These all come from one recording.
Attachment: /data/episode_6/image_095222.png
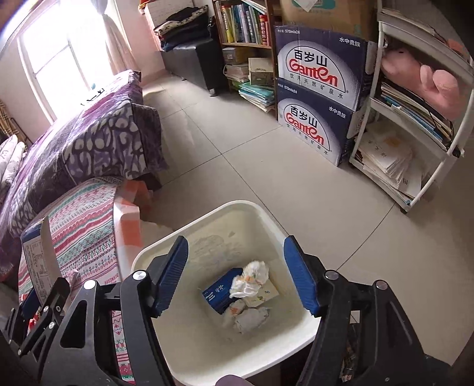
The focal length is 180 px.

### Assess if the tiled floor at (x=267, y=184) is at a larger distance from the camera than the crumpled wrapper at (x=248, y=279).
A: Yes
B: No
A

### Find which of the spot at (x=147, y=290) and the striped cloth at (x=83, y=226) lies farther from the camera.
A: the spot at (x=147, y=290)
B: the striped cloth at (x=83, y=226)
B

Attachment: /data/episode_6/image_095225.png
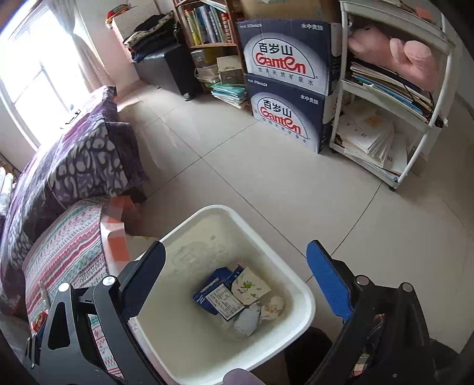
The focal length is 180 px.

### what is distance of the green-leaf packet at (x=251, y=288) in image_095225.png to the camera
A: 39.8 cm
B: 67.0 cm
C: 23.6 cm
A

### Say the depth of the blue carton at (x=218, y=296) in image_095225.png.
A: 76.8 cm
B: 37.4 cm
B

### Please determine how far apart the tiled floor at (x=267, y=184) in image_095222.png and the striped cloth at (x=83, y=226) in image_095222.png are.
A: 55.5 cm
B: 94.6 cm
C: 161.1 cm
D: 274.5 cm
A

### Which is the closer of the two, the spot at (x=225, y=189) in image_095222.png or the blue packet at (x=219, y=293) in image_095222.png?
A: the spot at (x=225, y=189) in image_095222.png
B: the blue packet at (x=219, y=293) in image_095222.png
B

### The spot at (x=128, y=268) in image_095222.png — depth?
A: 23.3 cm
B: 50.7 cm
A

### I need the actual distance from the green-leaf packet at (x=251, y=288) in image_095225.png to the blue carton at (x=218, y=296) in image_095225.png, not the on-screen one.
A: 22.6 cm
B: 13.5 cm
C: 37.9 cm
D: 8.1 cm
D

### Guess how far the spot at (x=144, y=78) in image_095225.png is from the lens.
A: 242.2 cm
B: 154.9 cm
B

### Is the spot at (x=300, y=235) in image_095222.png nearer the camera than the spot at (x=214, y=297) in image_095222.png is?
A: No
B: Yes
A

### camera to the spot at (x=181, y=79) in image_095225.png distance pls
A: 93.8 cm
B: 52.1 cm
A

